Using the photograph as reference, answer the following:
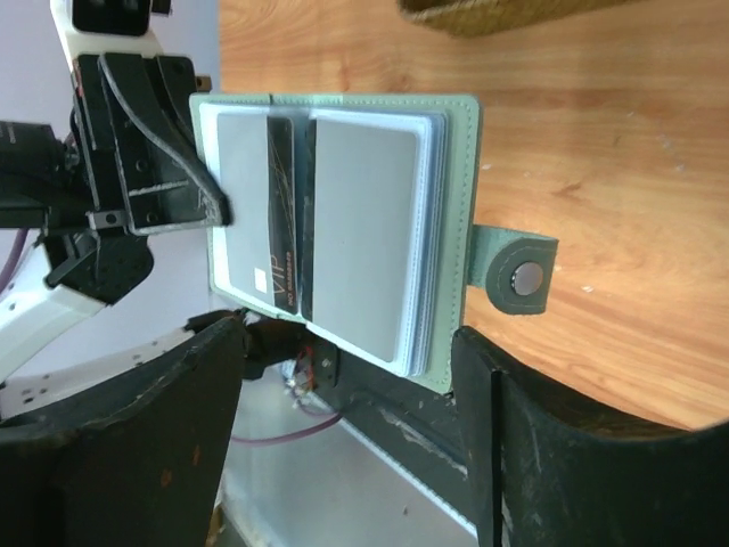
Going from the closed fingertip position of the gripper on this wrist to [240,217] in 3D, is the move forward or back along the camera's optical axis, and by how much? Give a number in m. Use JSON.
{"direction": "forward", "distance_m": 0.079}

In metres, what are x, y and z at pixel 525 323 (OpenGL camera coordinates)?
(0.131, -0.040, -0.395)

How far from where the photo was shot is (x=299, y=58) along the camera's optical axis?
0.581 metres

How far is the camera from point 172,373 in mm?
103

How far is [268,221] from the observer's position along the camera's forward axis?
21.4 centimetres

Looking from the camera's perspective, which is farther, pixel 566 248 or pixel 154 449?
pixel 566 248

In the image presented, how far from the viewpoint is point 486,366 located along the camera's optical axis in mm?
105

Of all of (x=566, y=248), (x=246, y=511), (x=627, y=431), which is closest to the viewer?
(x=627, y=431)

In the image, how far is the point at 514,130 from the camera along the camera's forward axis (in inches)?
14.73

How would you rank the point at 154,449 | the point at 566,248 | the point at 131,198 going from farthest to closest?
the point at 566,248, the point at 131,198, the point at 154,449

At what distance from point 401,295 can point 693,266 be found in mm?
227

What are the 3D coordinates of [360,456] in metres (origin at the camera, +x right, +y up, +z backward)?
(-0.005, -0.229, -0.612)

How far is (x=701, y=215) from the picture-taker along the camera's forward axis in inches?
11.29

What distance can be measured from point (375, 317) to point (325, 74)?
441 millimetres

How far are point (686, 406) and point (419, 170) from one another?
274 mm

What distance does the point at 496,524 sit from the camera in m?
0.098

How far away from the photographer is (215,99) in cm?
22.6

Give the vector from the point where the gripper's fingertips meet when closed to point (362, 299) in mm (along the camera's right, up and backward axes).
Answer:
(5, 8, -34)

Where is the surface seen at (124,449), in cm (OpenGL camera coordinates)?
(-3.7, -2.8, -7.6)

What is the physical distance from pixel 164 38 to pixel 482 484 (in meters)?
0.802

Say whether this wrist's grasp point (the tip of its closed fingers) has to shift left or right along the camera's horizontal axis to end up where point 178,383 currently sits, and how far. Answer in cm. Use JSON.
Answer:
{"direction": "left", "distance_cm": 3.2}

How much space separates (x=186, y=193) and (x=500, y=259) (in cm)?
17.5

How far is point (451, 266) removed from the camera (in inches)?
6.20

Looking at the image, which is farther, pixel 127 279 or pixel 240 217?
pixel 127 279

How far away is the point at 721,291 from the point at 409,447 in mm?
342

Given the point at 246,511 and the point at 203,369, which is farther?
the point at 246,511

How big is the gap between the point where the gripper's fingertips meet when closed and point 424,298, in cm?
3.0
